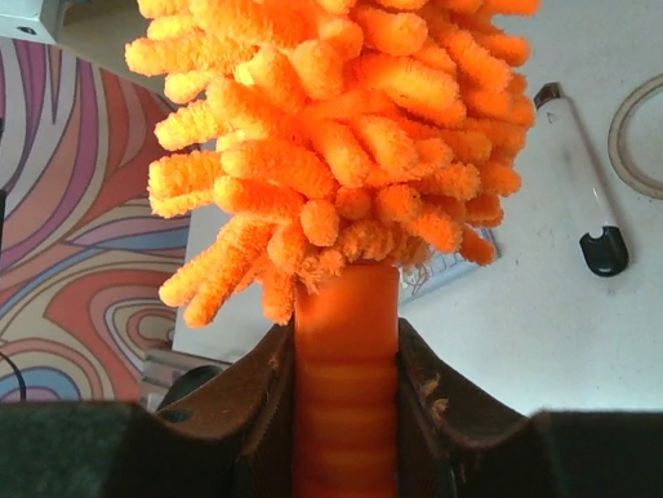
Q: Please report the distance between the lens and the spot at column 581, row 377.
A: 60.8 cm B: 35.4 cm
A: B
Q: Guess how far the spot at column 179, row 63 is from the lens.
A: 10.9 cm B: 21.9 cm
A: A
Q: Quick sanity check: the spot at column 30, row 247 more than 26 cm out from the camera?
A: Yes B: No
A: A
